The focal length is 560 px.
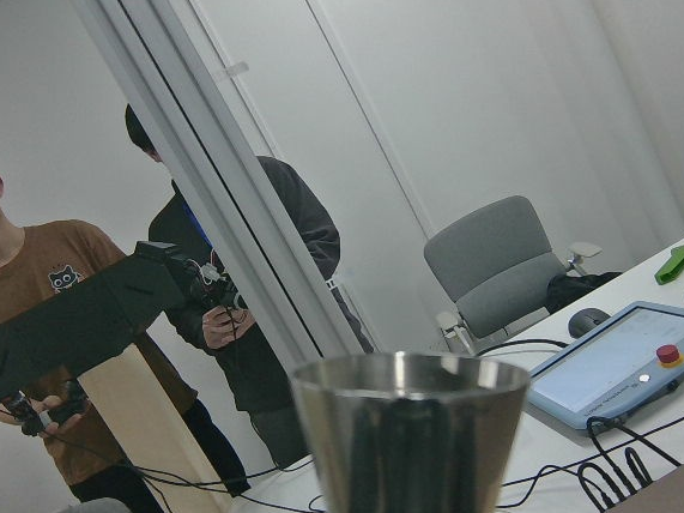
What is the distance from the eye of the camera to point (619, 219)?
8.278ft

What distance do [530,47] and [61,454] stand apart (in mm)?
2334

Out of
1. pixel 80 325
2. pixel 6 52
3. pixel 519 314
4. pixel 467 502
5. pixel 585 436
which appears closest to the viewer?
pixel 467 502

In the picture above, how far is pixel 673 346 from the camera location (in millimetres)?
783

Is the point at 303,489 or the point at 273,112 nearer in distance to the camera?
the point at 303,489

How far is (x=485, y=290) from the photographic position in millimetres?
2028

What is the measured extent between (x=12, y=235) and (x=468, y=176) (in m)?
1.74

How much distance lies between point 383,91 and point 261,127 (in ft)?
1.76

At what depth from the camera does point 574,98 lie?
2.48 m

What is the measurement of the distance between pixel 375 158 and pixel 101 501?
1.65 m

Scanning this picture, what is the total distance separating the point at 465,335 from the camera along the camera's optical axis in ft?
6.54

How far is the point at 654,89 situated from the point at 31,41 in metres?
2.37

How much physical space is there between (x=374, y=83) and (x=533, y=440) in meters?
1.83

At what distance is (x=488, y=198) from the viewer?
97.17 inches

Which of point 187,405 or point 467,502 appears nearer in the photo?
point 467,502

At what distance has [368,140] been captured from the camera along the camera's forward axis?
2.37 meters

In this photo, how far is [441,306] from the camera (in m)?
2.45

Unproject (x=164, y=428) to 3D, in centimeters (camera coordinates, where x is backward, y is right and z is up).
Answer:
(-106.7, -33.9, -32.9)

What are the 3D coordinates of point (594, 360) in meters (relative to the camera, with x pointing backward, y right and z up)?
(-0.899, 0.414, -0.170)

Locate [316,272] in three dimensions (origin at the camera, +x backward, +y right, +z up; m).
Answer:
(-0.432, -0.019, -0.013)

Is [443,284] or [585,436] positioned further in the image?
[443,284]

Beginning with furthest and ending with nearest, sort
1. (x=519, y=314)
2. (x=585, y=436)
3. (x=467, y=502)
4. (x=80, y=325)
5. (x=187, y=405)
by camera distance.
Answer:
1. (x=519, y=314)
2. (x=187, y=405)
3. (x=80, y=325)
4. (x=585, y=436)
5. (x=467, y=502)

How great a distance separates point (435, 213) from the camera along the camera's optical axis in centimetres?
243.6
